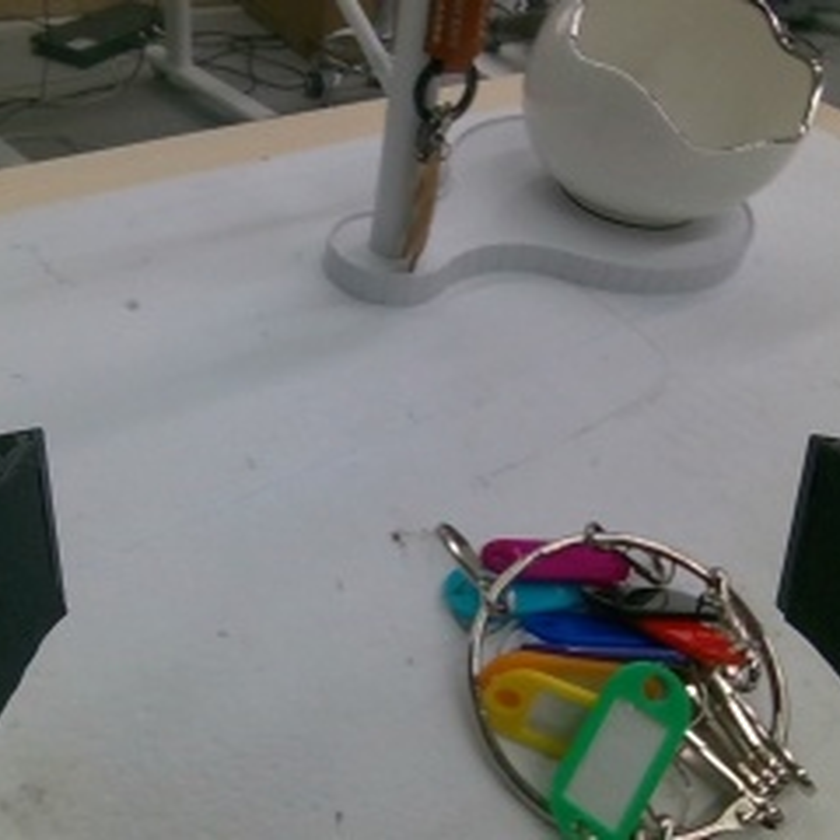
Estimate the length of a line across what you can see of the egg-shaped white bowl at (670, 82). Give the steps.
True size: about 13.1 cm
Edge pixels: (526, 113), (813, 113)
Apparent size = 813 - 526 = 287 px
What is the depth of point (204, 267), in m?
0.347
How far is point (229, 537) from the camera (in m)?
0.244
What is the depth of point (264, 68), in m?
2.103
